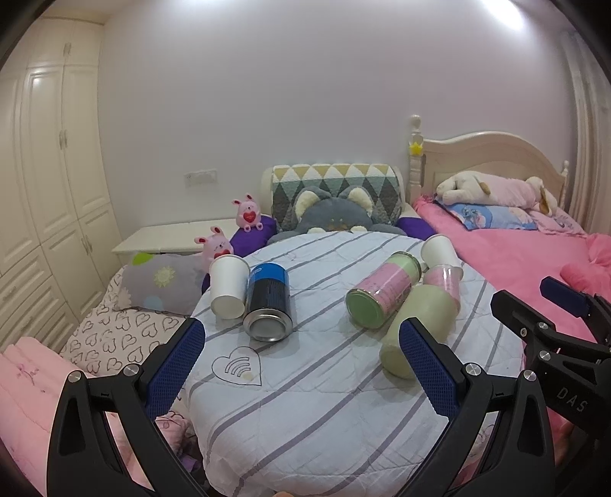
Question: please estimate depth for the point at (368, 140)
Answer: Maybe 1169 millimetres.

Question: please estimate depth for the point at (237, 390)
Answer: Maybe 232 millimetres.

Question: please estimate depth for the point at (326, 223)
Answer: Maybe 1030 millimetres.

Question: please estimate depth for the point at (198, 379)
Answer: Maybe 244 millimetres.

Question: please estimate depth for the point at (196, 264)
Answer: Maybe 1021 millimetres.

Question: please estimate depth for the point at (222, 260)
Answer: Maybe 372 millimetres.

